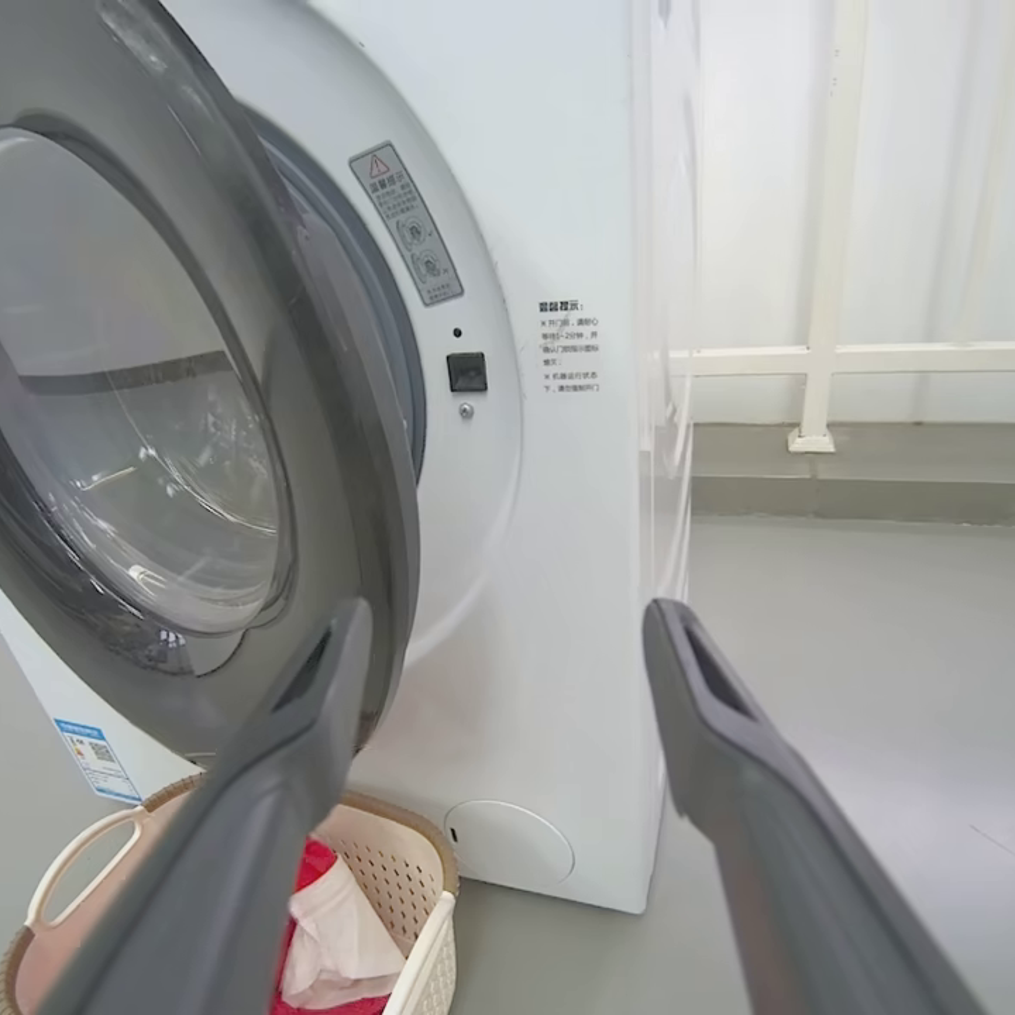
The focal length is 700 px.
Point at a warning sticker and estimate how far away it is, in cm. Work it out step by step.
Pixel: (377, 167)
Opposite edges: (369, 150), (449, 299)
Apparent span = sqrt((449 - 369)^2 + (299 - 150)^2) = 169 px
Real span: about 8.4 cm
Depth = focal length * real span / apparent span = 700 * 8.4 / 169 = 34.8 cm
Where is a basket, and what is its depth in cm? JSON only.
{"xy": [389, 843], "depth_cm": 52.0}
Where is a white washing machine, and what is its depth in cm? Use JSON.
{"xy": [264, 262], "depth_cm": 24.9}
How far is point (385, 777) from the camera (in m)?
0.56
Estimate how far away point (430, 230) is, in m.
0.36
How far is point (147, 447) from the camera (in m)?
0.53
